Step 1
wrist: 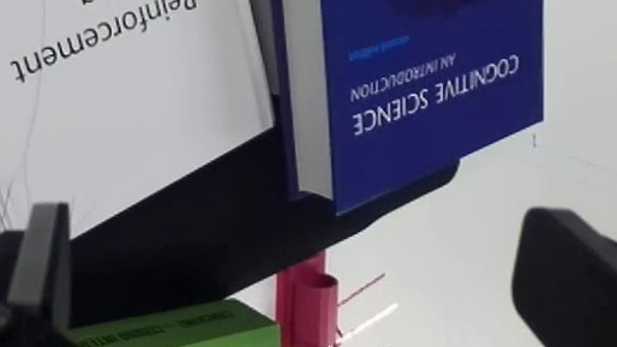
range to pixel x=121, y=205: 38.4 centimeters.
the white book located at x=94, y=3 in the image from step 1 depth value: 35.1 centimeters.
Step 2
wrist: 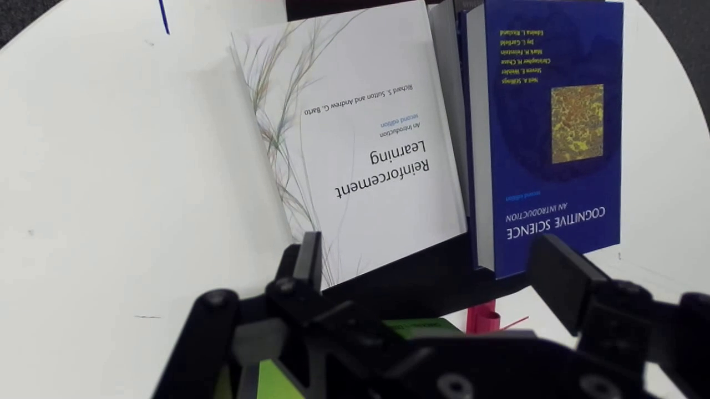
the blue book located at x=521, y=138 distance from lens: 36.0 centimeters.
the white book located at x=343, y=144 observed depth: 34.4 centimeters.
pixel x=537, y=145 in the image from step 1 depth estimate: 72.2 centimeters.
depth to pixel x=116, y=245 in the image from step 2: 32.2 centimeters.
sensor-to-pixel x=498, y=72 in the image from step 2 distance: 34.2 centimeters.
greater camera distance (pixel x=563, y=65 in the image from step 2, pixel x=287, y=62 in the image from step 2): Pixel x=563, y=65 in the image from step 2.
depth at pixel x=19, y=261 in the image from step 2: 29.9 centimeters.
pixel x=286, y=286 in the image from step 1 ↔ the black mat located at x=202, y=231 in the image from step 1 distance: 8.6 centimeters.
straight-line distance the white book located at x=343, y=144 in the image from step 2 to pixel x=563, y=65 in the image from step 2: 22.8 centimeters.
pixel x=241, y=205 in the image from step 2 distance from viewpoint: 35.6 centimeters.
